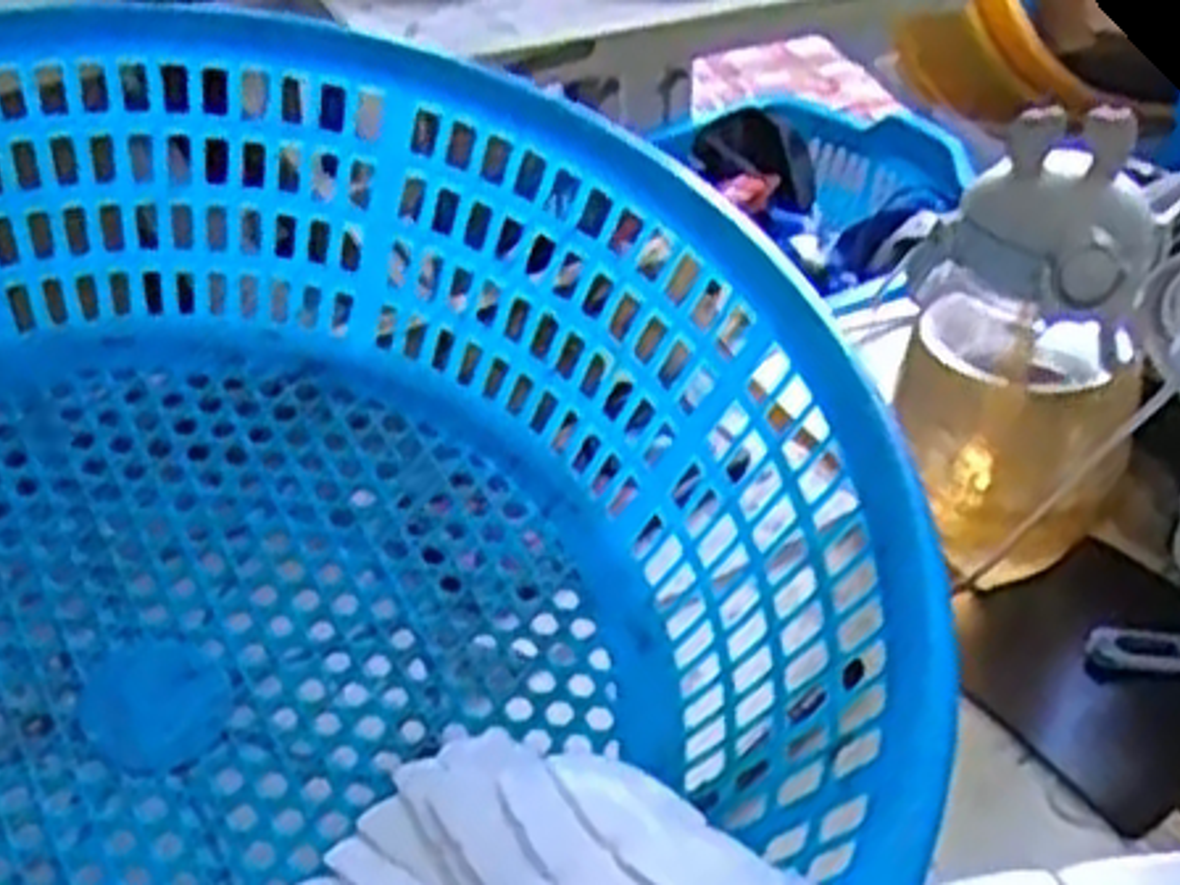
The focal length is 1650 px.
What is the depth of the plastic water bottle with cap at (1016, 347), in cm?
74.1
